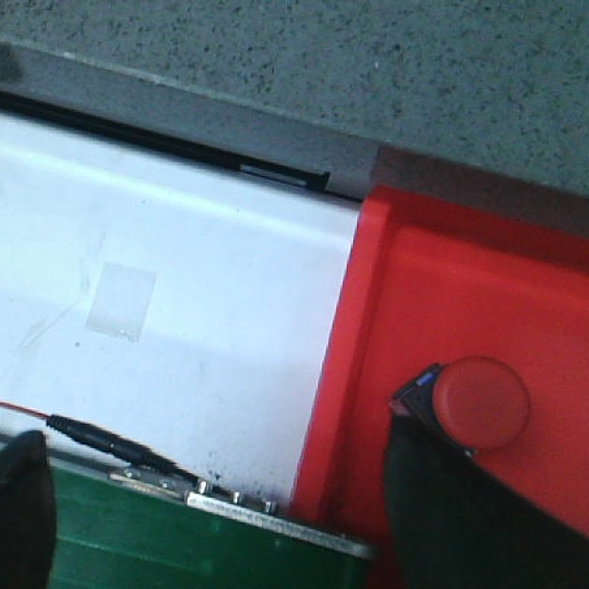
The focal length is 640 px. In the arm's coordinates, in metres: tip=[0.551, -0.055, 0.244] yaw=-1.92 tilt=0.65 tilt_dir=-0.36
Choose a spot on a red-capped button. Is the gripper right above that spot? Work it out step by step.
Red-capped button: at (481, 398)
Spot straight below the gripper: (223, 484)
Offset right in the image ~ 0.104 m
Offset up in the image ~ 0.032 m
Image right, in the arm's axes = (cos(yaw), sin(yaw)) = (cos(-1.92), sin(-1.92)) = (-0.342, -0.940)
Image up, in the arm's axes = (-sin(yaw), cos(yaw)) = (0.940, -0.342)
Move = offset right * image right + offset up * image up = 0.104 * (-0.342, -0.940) + 0.032 * (0.940, -0.342) = (-0.005, -0.109) m
Goal = tip + move = (0.551, -0.055) + (-0.005, -0.109) = (0.546, -0.164) m
Length of the move = sqrt((-0.005)**2 + (-0.109)**2) = 0.109 m
Lined up (within 0.02 m)? 0.109 >= 0.02, so no
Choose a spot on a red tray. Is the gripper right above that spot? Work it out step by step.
Red tray: at (448, 283)
Spot straight below the gripper: (223, 484)
Offset right in the image ~ 0.123 m
Offset up in the image ~ 0.102 m
Image right, in the arm's axes = (cos(yaw), sin(yaw)) = (cos(-1.92), sin(-1.92)) = (-0.342, -0.940)
Image up, in the arm's axes = (-sin(yaw), cos(yaw)) = (0.940, -0.342)
Move = offset right * image right + offset up * image up = 0.123 * (-0.342, -0.940) + 0.102 * (0.940, -0.342) = (0.054, -0.151) m
Goal = tip + move = (0.551, -0.055) + (0.054, -0.151) = (0.605, -0.206) m
Length of the move = sqrt(0.054**2 + (-0.151)**2) = 0.160 m
Lined up (within 0.02 m)? 0.160 >= 0.02, so no
